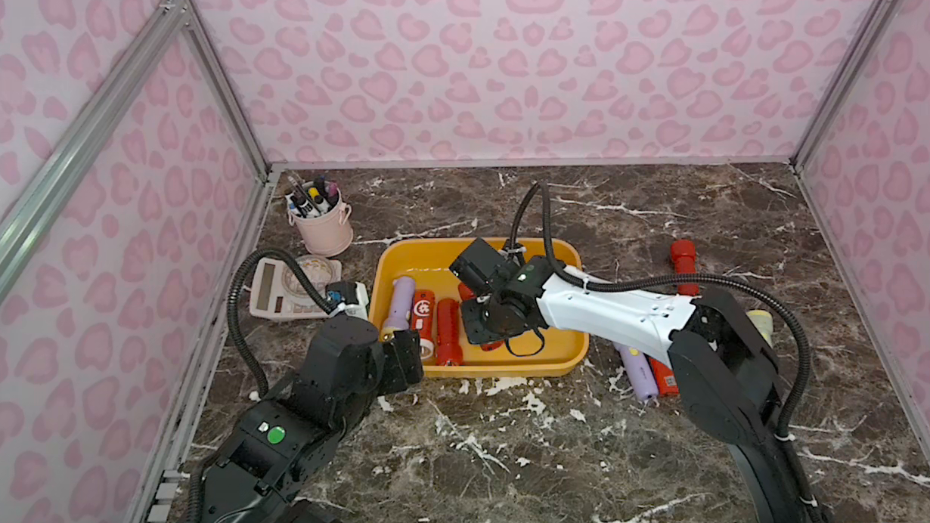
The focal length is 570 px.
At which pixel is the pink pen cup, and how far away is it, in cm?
(327, 234), 107.1 cm
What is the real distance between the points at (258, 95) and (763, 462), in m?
1.053
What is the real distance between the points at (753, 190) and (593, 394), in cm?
58.4
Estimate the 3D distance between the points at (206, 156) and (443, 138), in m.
0.462
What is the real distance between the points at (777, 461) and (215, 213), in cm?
102.3
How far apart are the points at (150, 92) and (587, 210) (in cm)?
80.5
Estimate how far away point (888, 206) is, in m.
1.018
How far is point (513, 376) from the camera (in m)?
0.921
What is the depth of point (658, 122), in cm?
119.2
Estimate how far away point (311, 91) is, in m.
1.126
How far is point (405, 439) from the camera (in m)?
0.863
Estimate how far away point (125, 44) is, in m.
0.848
